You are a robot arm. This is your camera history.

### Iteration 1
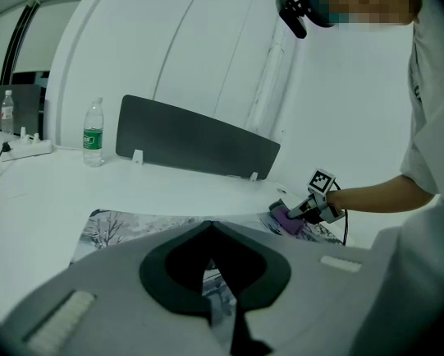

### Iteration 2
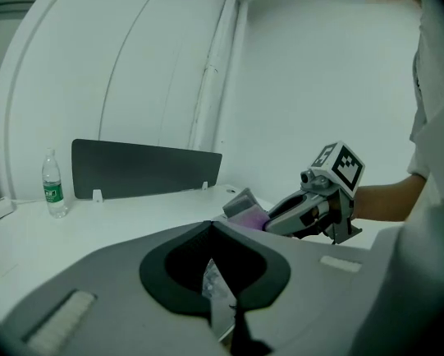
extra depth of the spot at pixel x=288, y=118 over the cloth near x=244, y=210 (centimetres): 55.8
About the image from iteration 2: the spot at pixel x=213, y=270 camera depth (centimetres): 29.8
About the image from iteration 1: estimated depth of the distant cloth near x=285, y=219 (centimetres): 40.4
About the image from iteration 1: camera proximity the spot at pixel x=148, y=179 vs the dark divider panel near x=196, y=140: spot at pixel x=148, y=179
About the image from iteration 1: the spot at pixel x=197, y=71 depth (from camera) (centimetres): 43.9
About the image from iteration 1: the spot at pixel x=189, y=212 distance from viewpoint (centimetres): 32.1
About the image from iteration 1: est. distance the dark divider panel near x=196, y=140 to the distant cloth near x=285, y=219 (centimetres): 44.5
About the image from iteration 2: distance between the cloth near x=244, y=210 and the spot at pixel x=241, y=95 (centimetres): 101.1
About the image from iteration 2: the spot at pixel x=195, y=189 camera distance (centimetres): 78.8
